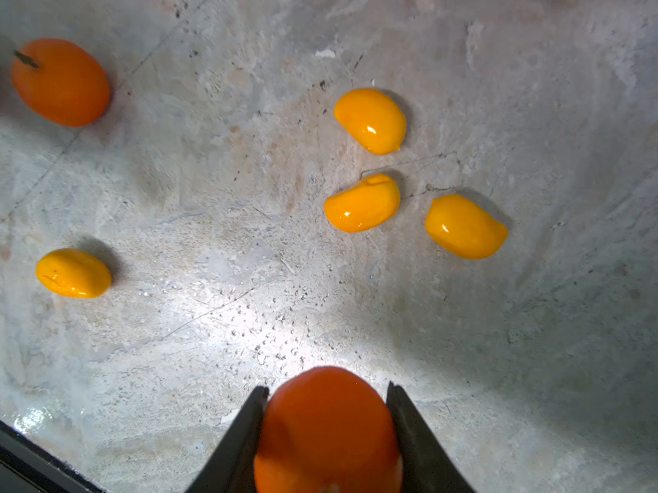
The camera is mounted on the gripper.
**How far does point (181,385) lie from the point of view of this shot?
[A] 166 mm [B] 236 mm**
A

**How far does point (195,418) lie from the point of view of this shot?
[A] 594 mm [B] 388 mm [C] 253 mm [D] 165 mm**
D

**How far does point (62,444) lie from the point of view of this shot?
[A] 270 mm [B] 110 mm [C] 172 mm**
C

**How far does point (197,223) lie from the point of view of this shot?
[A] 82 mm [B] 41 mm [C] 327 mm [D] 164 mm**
D

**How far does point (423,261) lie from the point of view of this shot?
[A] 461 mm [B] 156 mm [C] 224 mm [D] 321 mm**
B

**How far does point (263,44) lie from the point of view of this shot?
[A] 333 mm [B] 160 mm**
B

